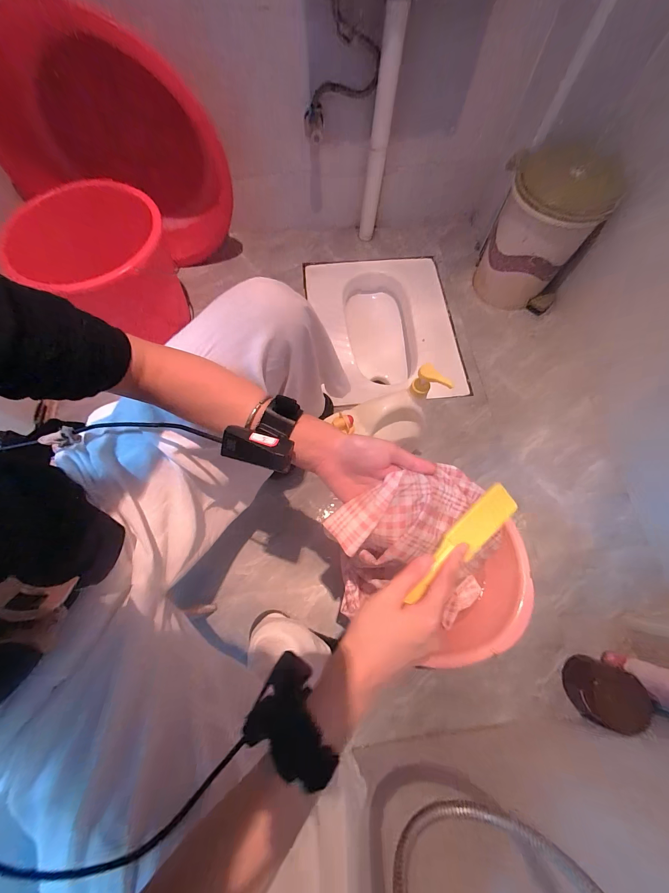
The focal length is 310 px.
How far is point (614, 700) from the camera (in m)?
0.579
